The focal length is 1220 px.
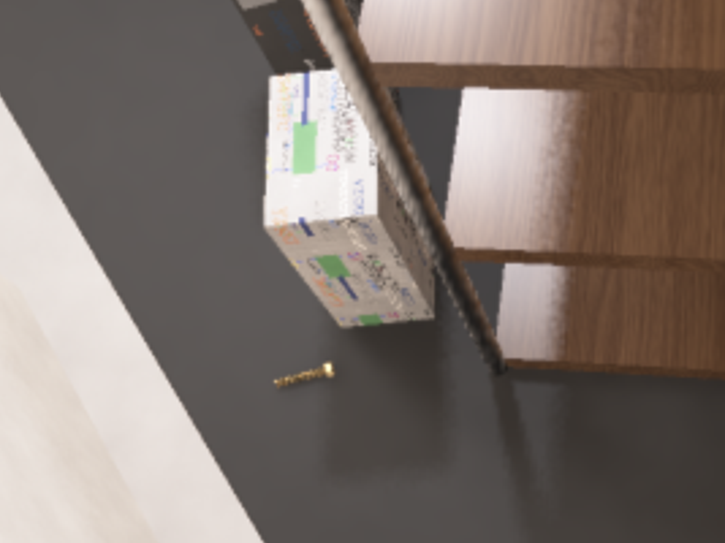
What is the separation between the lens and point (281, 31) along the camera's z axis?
0.782 m

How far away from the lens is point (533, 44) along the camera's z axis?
441 millimetres

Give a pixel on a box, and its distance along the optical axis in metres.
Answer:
[343, 207], 0.665 metres

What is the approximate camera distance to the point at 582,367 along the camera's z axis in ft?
2.470

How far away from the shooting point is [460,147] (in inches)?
24.70

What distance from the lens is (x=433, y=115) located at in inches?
33.82

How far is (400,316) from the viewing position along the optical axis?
79.4cm

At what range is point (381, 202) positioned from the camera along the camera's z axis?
2.207ft
